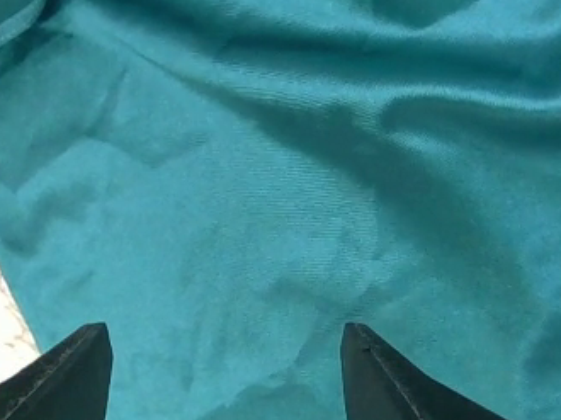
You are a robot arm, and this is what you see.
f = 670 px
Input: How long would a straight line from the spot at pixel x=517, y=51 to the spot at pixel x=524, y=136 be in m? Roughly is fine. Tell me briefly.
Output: Just about 0.02 meters.
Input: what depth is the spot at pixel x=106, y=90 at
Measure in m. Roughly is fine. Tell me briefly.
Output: Roughly 0.25 meters.
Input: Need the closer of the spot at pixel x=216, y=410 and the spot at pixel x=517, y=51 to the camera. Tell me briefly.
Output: The spot at pixel x=517, y=51.
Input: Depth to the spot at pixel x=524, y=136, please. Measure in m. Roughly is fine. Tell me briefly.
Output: Approximately 0.19 meters.
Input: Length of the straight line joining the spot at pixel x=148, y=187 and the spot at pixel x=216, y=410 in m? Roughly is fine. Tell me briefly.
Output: I'd say 0.09 meters.
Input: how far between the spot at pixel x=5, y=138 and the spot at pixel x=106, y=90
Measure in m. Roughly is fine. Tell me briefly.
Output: Looks like 0.06 meters.
